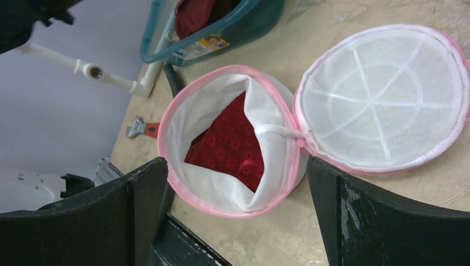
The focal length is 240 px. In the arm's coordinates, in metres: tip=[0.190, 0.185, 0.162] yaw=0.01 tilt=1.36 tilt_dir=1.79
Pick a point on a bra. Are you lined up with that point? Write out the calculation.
Bra: at (230, 145)
Where the gripper would land if lowered vertically: (338, 190)
Offset right in the picture ≈ -0.109 m
Offset up in the picture ≈ 0.064 m
Picture right, in the arm's axes = (cos(yaw), sin(yaw)) = (cos(0.01), sin(0.01)) = (1.000, 0.010)
Picture up, in the arm's axes = (-sin(yaw), cos(yaw)) = (-0.010, 1.000)
Move = offset right · picture right + offset up · picture up = -0.109 · (1.000, 0.010) + 0.064 · (-0.010, 1.000) = (-0.110, 0.063) m
New position = tip + move = (0.190, 0.185) + (-0.110, 0.063) = (0.080, 0.248) m
Distance to move = √((-0.110)² + 0.063²) = 0.127 m
Lined up (within 0.02 m)? 0.127 ≥ 0.02, so no
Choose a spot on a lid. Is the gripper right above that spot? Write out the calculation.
Lid: at (382, 100)
Where the gripper would land if lowered vertically: (338, 190)
Offset right in the picture ≈ 0.061 m
Offset up in the picture ≈ 0.087 m
Picture right, in the arm's axes = (cos(yaw), sin(yaw)) = (cos(0.01), sin(0.01)) = (1.000, 0.010)
Picture up, in the arm's axes = (-sin(yaw), cos(yaw)) = (-0.010, 1.000)
Move = offset right · picture right + offset up · picture up = 0.061 · (1.000, 0.010) + 0.087 · (-0.010, 1.000) = (0.060, 0.088) m
New position = tip + move = (0.190, 0.185) + (0.060, 0.088) = (0.250, 0.273) m
Distance to move = √(0.060² + 0.088²) = 0.107 m
Lined up (within 0.02 m)? 0.107 ≥ 0.02, so no
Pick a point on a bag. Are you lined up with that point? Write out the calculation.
Bag: at (205, 183)
Where the gripper would land if lowered vertically: (338, 190)
Offset right in the picture ≈ -0.122 m
Offset up in the picture ≈ 0.013 m
Picture right, in the arm's axes = (cos(yaw), sin(yaw)) = (cos(0.01), sin(0.01)) = (1.000, 0.010)
Picture up, in the arm's axes = (-sin(yaw), cos(yaw)) = (-0.010, 1.000)
Move = offset right · picture right + offset up · picture up = -0.122 · (1.000, 0.010) + 0.013 · (-0.010, 1.000) = (-0.122, 0.012) m
New position = tip + move = (0.190, 0.185) + (-0.122, 0.012) = (0.068, 0.197) m
Distance to move = √((-0.122)² + 0.012²) = 0.123 m
Lined up (within 0.02 m)? 0.123 ≥ 0.02, so no
